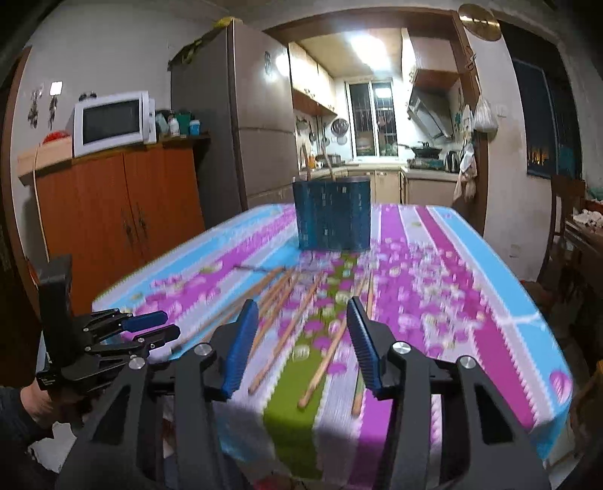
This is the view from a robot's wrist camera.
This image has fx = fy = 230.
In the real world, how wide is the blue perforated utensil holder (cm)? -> 14
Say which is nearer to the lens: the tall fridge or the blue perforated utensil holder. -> blue perforated utensil holder
